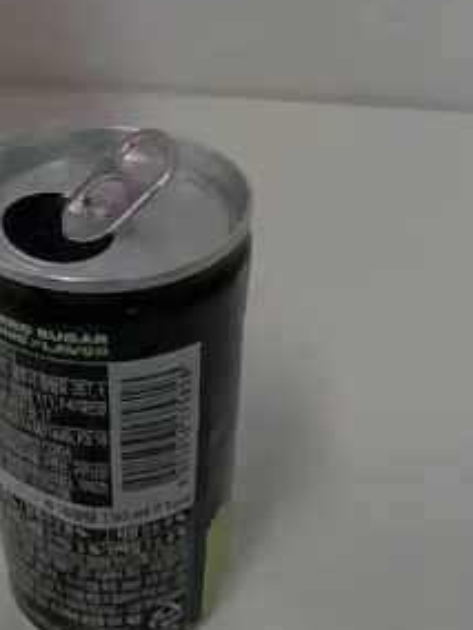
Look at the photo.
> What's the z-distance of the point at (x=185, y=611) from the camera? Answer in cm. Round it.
19 cm.
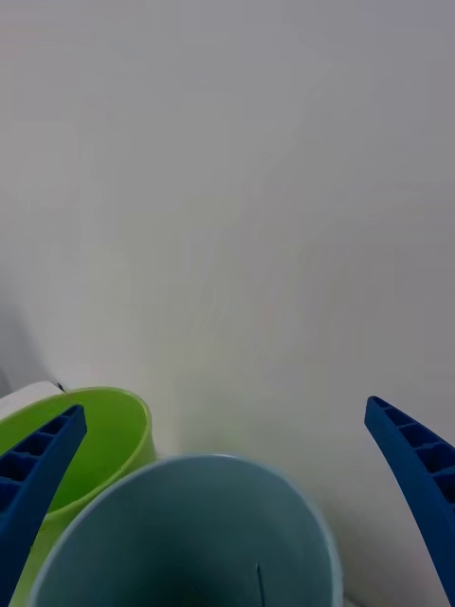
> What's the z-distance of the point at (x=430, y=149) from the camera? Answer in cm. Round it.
19 cm.
